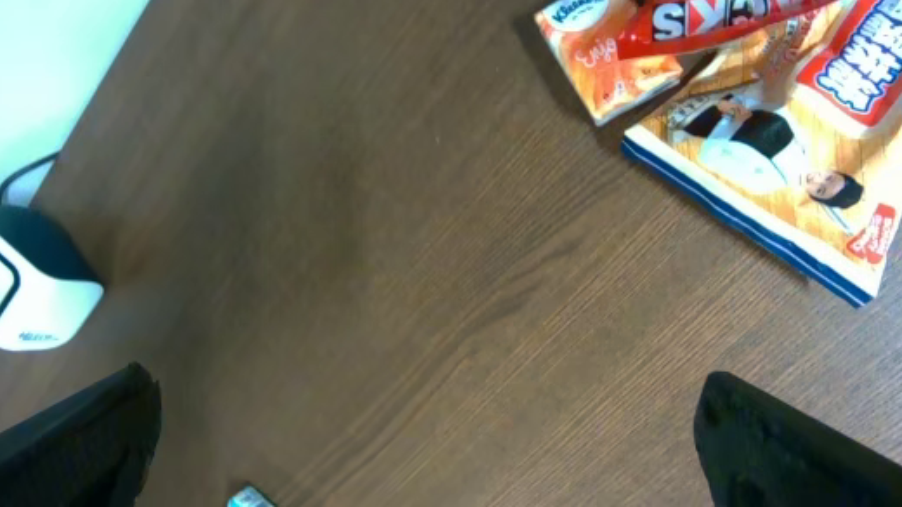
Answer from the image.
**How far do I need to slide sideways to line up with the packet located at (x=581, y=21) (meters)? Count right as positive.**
0.088

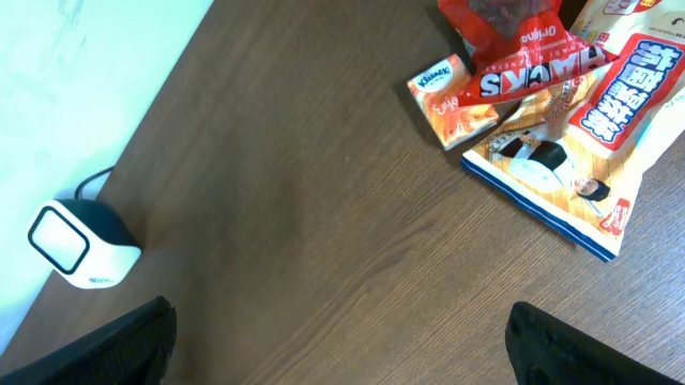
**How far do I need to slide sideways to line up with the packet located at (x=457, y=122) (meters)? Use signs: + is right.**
0.105

